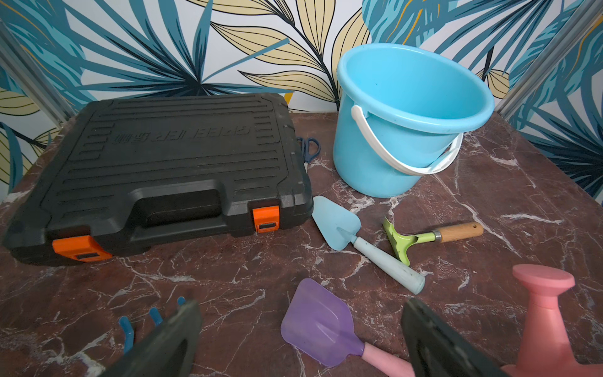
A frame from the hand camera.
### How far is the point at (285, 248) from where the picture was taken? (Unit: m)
It's 0.331 meters away.

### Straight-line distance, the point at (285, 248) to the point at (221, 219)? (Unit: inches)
approx 4.2 inches

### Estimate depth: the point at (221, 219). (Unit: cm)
29.2 centimeters or so.

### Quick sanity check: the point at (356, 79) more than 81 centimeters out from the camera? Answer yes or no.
no

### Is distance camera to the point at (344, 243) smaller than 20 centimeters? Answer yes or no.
no

